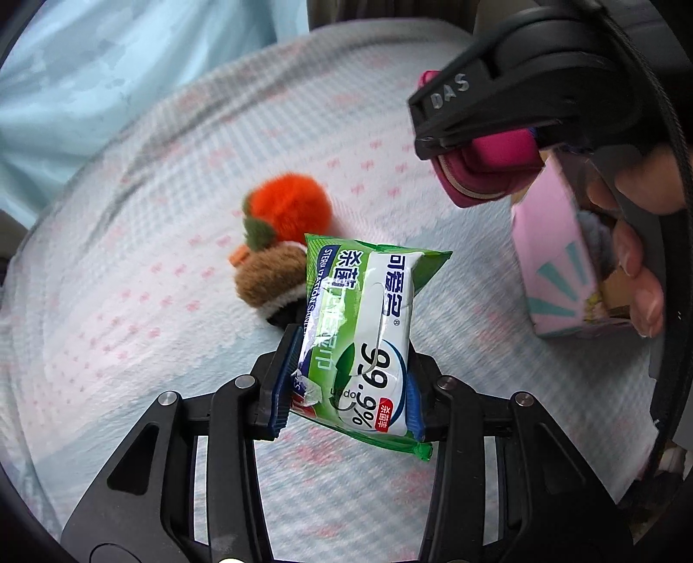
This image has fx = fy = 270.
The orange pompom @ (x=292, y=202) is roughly 0.056 metres across.
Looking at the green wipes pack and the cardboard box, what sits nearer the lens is the green wipes pack.
